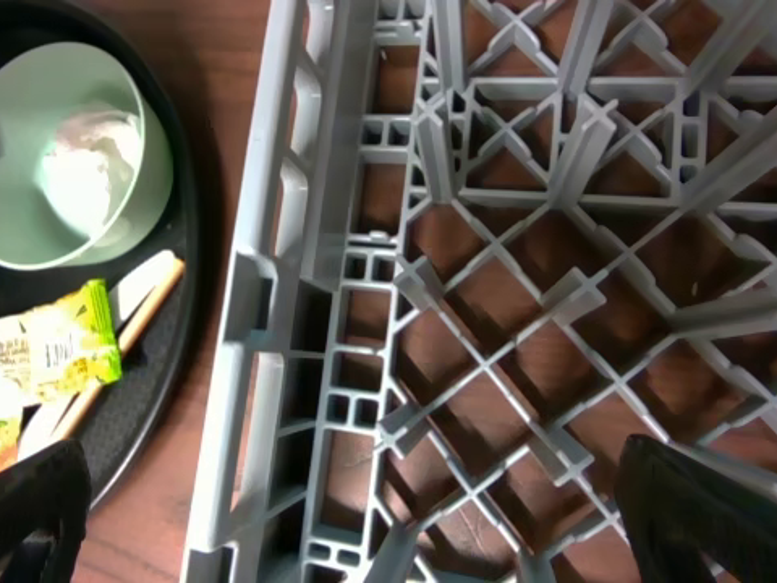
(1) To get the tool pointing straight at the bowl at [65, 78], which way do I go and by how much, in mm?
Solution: 155 millimeters to the left and 58 millimeters up
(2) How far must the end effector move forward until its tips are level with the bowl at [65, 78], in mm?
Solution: 230 millimeters
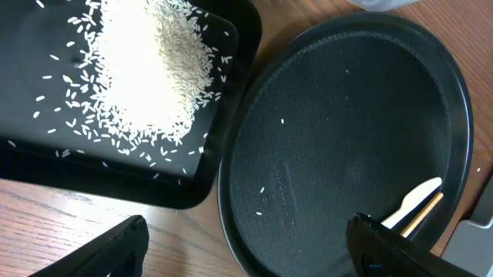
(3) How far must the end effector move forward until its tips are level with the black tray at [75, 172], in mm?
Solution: 111 millimeters
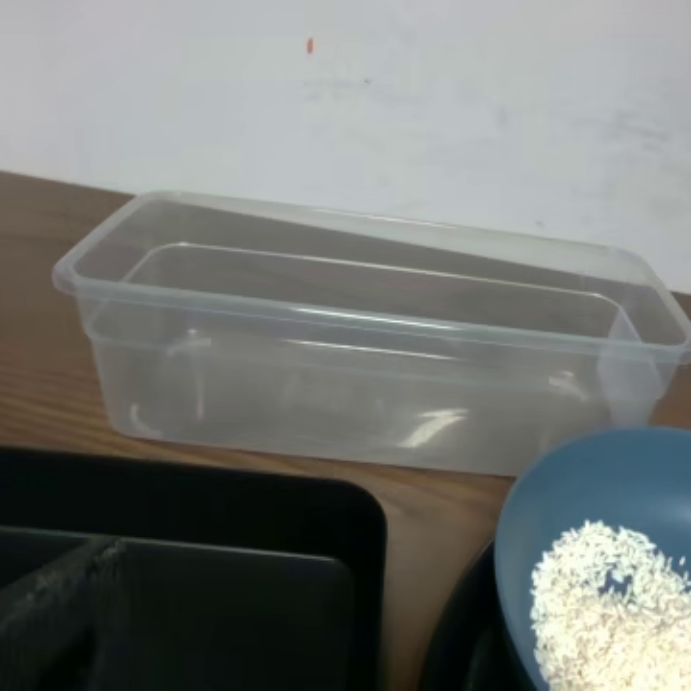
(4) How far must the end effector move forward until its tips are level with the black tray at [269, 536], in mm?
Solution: 147 millimeters
